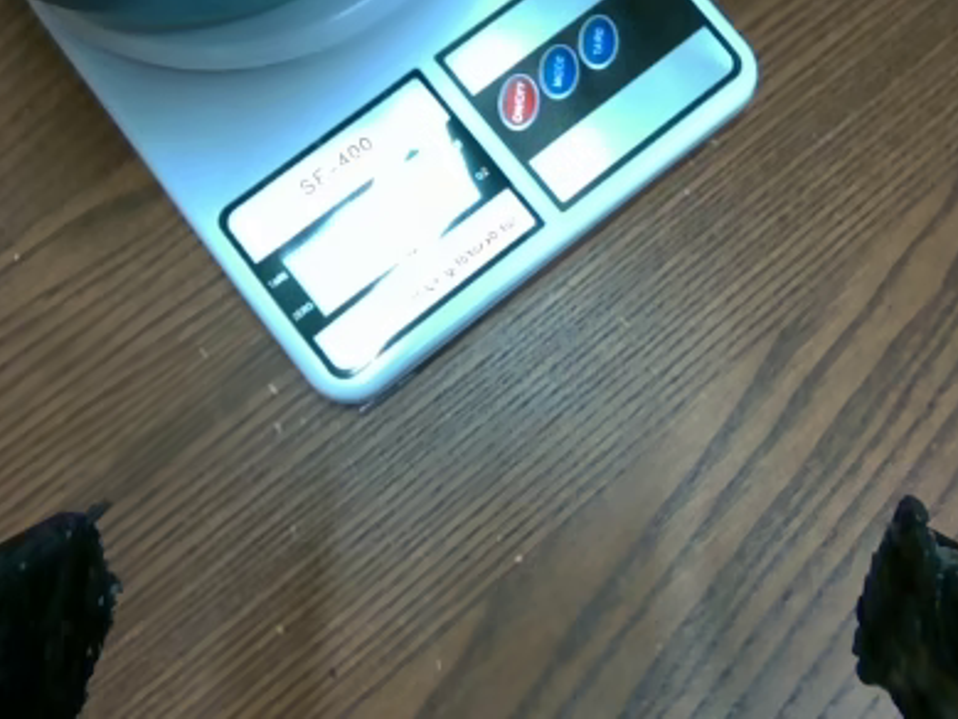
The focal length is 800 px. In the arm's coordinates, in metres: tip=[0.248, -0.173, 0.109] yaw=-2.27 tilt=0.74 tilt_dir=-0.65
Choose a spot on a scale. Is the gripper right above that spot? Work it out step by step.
Scale: pixel (446, 203)
Where the gripper would land: (512, 533)
Gap right in the image: about -0.018 m
Gap up in the image: about 0.085 m
Image right, in the arm's axes = (cos(yaw), sin(yaw)) = (cos(-2.27), sin(-2.27)) = (-0.644, -0.765)
Image up, in the arm's axes = (-sin(yaw), cos(yaw)) = (0.765, -0.644)
Move = gap right * image right + gap up * image up = -0.018 * (-0.644, -0.765) + 0.085 * (0.765, -0.644) = (0.077, -0.041) m
Target = tip + move = (0.248, -0.173) + (0.077, -0.041) = (0.325, -0.214) m
Distance to move = sqrt(0.077^2 + (-0.041)^2) = 0.087 m
Lined up (within 0.02 m)? 0.087 >= 0.02, so no
